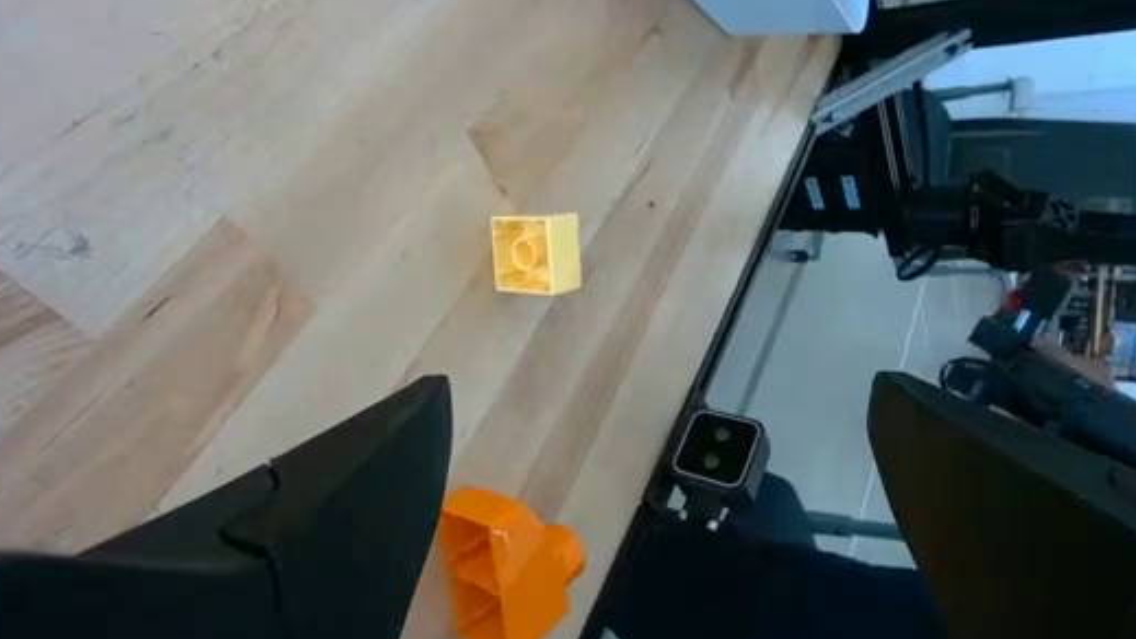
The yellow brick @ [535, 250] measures 3.9 centimetres across.
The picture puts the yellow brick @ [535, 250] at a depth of 28.9 centimetres.
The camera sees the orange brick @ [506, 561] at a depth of 27.1 centimetres.
